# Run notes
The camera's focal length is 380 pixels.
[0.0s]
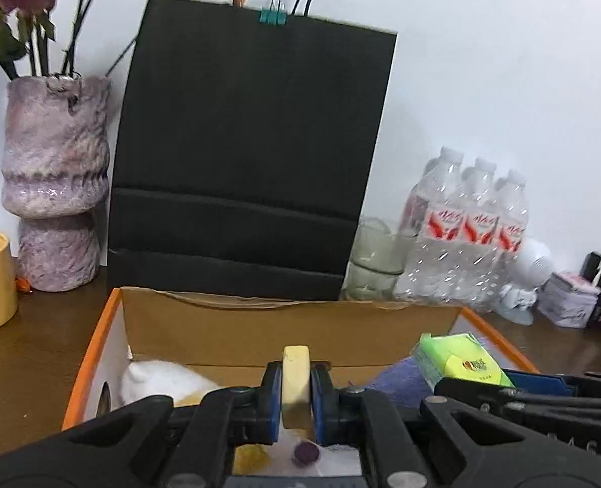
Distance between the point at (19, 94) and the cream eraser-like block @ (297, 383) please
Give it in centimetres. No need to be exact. 38 cm.
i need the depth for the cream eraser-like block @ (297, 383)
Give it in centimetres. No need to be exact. 12 cm.
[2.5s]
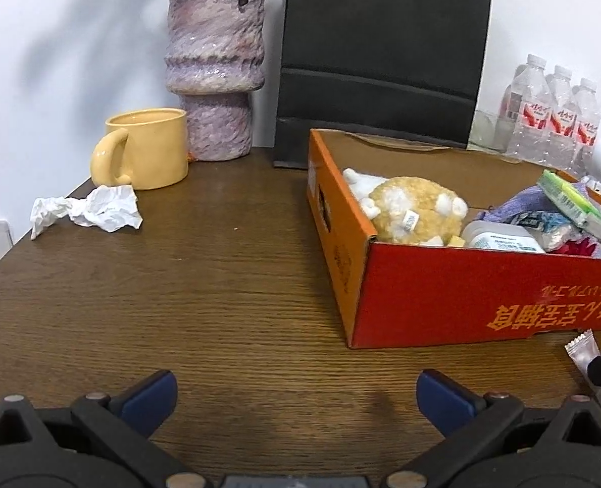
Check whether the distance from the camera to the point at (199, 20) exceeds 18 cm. Yes.
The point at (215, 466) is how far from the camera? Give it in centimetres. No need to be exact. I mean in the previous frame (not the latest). 6 cm.
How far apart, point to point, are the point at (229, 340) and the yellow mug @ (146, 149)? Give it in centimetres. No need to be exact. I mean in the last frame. 25 cm.
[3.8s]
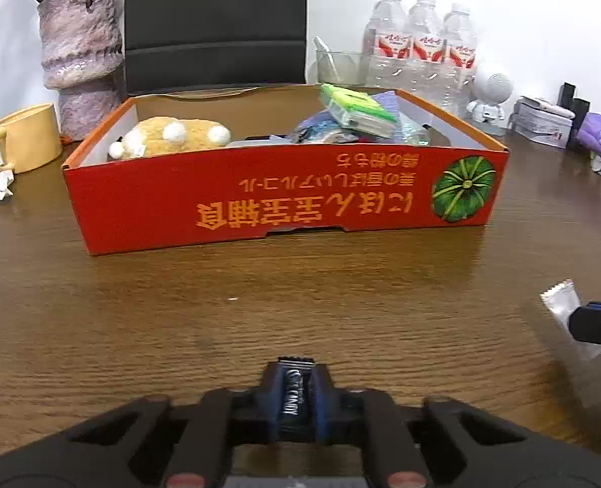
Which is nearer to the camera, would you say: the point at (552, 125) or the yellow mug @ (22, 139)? The yellow mug @ (22, 139).
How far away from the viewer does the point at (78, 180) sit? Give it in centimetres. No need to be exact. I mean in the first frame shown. 34 cm.
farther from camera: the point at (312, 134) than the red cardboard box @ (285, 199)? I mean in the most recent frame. Yes.
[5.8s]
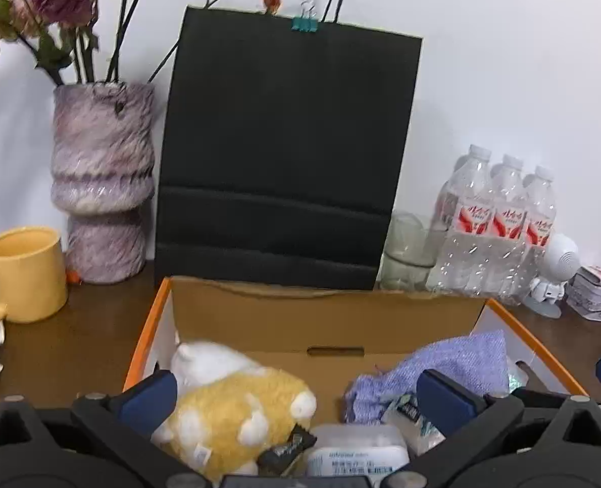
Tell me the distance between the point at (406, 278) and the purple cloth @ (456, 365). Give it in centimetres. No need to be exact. 24 cm.
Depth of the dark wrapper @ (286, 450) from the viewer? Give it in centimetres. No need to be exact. 19 cm.
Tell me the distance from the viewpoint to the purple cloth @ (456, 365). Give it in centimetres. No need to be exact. 26 cm.
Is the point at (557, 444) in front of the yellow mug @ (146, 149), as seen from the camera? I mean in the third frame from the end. Yes.
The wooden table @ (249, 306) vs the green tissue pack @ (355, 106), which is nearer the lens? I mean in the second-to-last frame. The wooden table.
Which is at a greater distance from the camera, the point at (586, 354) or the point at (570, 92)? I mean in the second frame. The point at (570, 92).
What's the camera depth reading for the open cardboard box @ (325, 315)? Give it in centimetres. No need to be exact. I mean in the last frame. 34 cm.
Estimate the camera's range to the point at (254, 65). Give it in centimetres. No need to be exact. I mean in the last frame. 36 cm.
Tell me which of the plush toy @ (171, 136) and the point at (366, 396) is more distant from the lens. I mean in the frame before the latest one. The plush toy @ (171, 136).
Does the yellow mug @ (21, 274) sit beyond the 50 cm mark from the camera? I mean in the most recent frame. No.
